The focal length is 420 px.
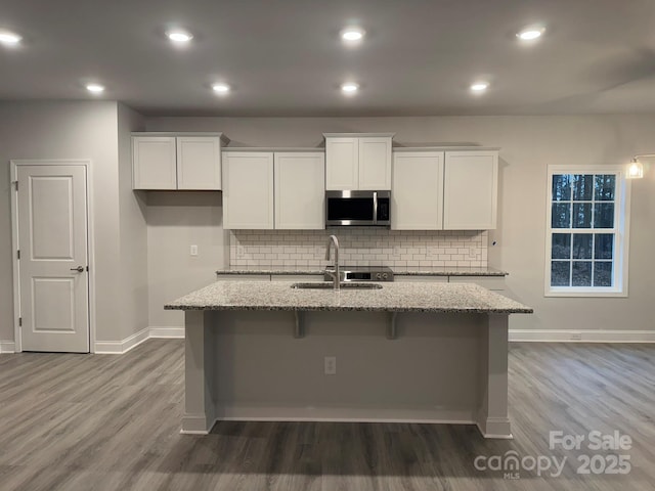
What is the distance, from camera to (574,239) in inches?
196

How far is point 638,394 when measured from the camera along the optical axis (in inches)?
131

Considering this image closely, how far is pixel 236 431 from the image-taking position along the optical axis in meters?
2.72

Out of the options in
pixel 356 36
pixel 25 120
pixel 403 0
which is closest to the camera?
pixel 403 0

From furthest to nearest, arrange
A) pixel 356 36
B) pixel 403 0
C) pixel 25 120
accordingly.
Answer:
pixel 25 120 → pixel 356 36 → pixel 403 0

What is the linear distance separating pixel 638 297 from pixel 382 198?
3.18 metres

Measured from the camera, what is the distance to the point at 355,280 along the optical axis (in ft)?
14.5

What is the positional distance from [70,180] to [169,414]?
108 inches

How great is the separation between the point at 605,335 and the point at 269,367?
411 cm

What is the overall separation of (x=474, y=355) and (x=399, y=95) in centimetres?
251

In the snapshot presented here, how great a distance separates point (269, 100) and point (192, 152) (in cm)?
105

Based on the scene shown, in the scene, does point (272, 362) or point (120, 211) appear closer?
point (272, 362)

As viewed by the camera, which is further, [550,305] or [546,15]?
[550,305]

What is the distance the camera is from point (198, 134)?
4.55 m

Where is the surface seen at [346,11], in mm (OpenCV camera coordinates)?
(109, -1344, 2434)

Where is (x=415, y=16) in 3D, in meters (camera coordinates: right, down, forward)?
(0.52, -1.35, 2.49)

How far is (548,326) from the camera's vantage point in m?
4.90

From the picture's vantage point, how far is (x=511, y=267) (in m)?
4.93

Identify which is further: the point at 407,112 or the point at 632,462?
the point at 407,112

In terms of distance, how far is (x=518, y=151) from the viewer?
4852mm

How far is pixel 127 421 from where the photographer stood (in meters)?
2.86

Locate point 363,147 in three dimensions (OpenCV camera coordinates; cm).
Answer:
(39, -104, 452)

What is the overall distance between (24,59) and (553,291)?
555cm
